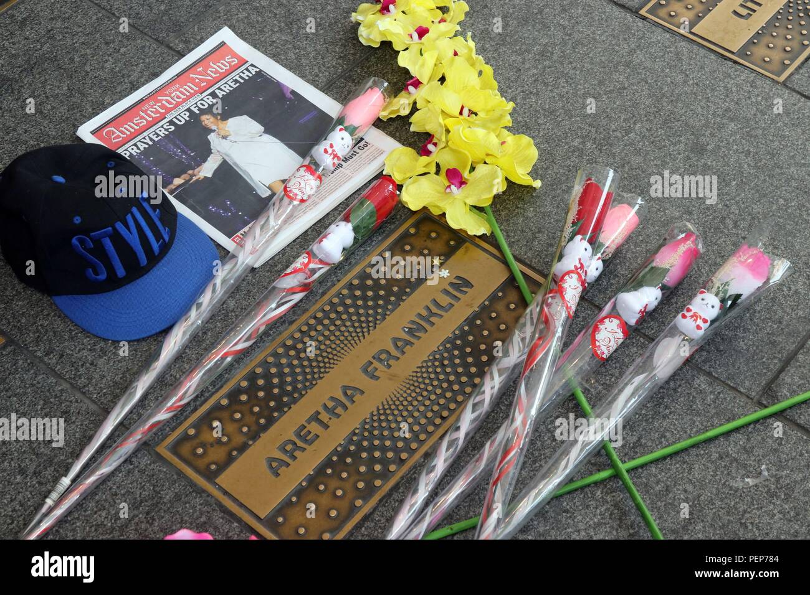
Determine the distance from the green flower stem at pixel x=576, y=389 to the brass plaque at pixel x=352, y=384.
0.28m.
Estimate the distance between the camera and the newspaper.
1.83m.
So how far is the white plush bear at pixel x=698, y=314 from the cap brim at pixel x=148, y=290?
0.69m.
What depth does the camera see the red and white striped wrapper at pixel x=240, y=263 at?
1.70m.
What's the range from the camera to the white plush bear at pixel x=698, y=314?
1.62m.
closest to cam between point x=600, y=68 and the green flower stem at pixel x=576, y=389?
The green flower stem at pixel x=576, y=389.
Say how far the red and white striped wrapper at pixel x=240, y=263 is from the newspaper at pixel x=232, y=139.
0.23m.
